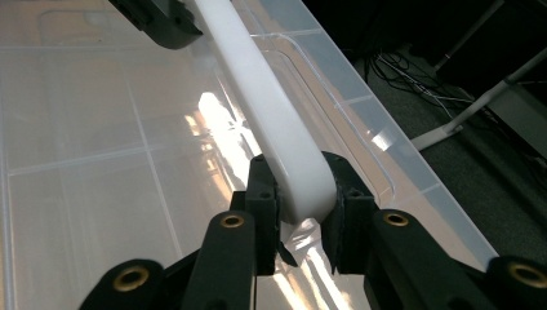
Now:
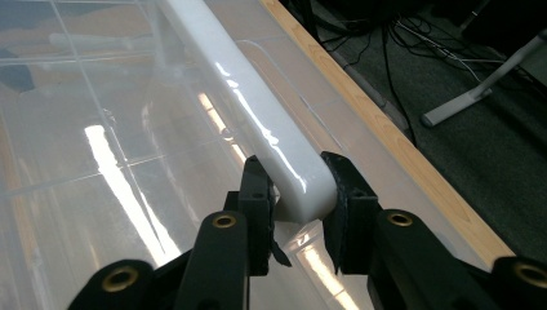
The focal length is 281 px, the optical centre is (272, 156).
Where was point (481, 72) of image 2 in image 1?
[453, 110]
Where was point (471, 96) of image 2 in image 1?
[444, 130]
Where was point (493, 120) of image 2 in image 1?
[463, 155]
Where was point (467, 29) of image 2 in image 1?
[441, 69]
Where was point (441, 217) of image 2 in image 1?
hidden
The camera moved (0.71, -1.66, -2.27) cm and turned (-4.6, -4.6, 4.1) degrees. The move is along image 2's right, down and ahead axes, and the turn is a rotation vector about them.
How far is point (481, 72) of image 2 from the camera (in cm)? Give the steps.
In image 1: (453, 110)
Lens distortion: small
Corrected for the turn = (453, 110) rotated by (4.6, 4.6, -4.1) degrees = (486, 68)
Disparity in x = 486 - 481 = 5 px, too small to triangulate
Depth: about 155.3 cm
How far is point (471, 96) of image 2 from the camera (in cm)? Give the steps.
In image 1: (444, 130)
Lens distortion: small
Corrected for the turn = (444, 130) rotated by (4.6, 4.6, -4.1) degrees = (476, 91)
Disparity in x = 476 - 471 = 5 px, too small to triangulate
Depth: about 139.9 cm
